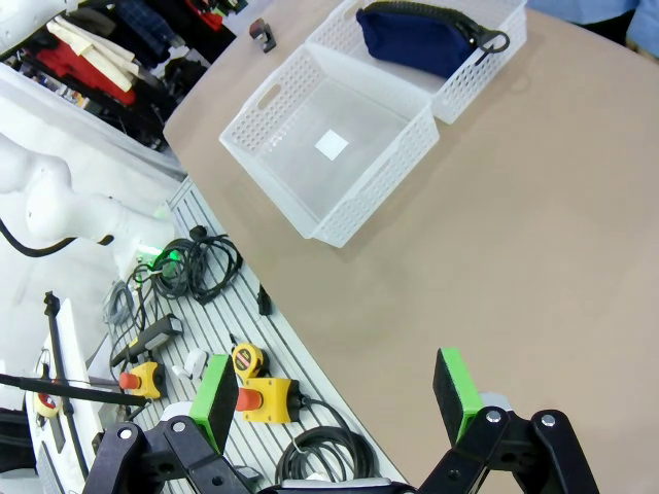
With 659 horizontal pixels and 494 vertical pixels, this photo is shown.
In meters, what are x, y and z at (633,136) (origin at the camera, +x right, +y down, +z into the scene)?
(0.351, -0.135, 0.312)

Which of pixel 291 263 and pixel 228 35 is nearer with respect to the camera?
pixel 291 263

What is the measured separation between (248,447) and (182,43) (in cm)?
173.5

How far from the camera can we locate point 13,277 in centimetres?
143.6

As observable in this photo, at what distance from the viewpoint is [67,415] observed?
0.77 m

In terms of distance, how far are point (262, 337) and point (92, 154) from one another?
5.155 feet

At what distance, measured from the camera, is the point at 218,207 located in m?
0.64

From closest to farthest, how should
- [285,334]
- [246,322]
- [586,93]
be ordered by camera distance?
[586,93] → [285,334] → [246,322]

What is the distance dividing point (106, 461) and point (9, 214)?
1923mm

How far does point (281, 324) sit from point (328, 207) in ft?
0.85

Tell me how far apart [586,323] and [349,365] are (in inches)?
10.43

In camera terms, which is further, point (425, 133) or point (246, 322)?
point (246, 322)

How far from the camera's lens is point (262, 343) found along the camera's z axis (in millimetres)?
674

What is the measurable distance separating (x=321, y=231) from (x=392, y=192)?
0.11m

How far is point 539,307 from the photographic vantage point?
332mm

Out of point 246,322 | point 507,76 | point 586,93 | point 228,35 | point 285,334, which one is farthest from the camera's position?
point 228,35

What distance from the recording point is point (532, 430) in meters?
0.08

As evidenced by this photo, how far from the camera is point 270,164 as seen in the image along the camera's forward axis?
1.962 ft

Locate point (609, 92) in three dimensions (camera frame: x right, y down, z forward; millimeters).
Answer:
(347, -201, 339)

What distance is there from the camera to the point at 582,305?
308 mm

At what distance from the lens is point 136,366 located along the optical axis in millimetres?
793

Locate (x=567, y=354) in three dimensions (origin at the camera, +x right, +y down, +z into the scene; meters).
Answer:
(0.231, 0.098, 0.302)

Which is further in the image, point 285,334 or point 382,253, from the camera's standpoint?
point 285,334
